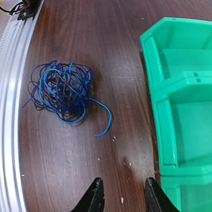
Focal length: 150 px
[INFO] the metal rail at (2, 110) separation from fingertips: 30.7 cm
